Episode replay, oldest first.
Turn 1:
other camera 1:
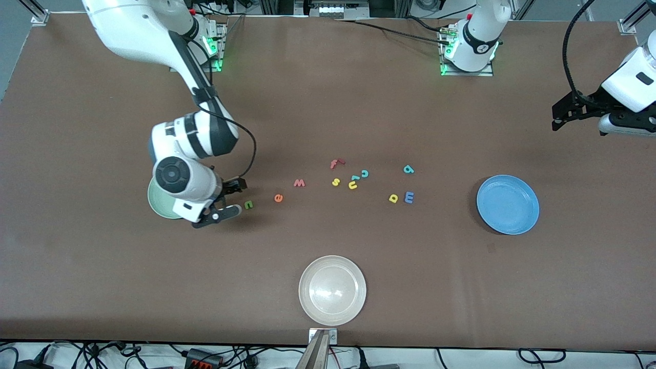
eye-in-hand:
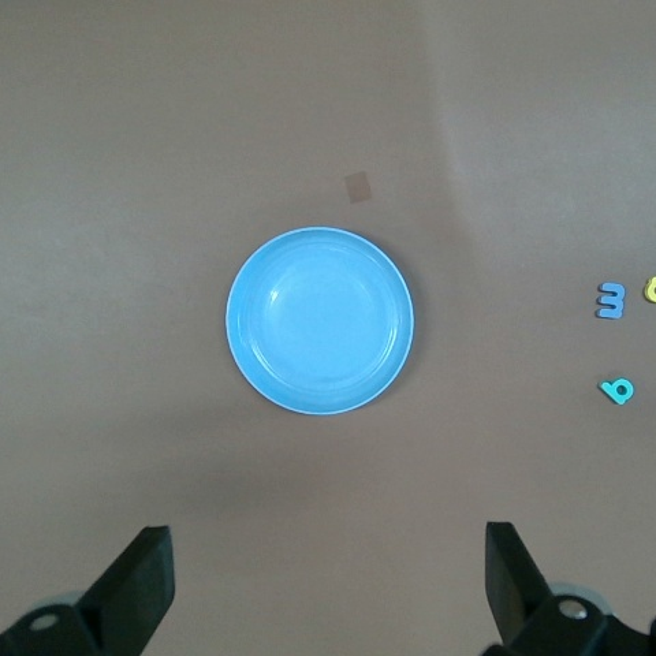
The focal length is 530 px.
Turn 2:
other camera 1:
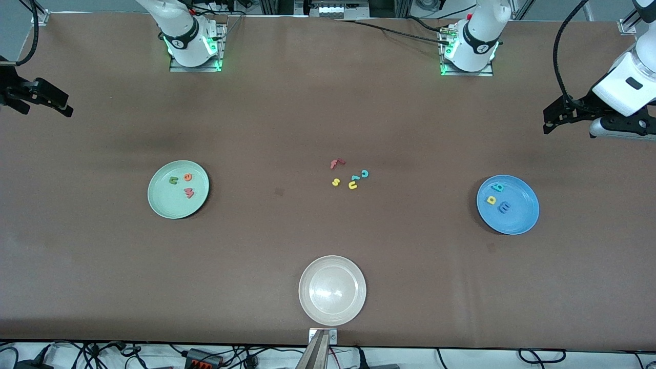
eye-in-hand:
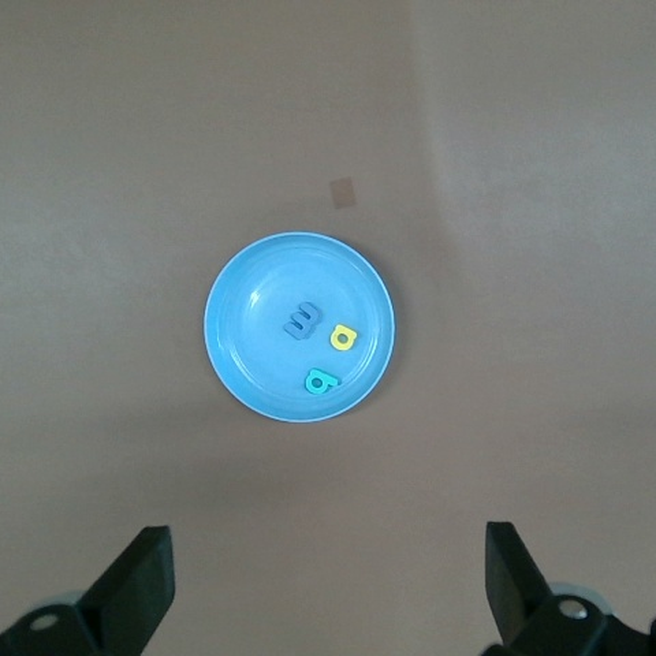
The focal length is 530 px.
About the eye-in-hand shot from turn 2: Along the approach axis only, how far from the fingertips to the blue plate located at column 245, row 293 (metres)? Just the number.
0.402

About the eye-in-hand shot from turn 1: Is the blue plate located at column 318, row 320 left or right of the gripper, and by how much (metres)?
left: 0.040

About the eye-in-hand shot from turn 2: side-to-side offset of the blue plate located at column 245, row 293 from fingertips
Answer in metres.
left: 0.117

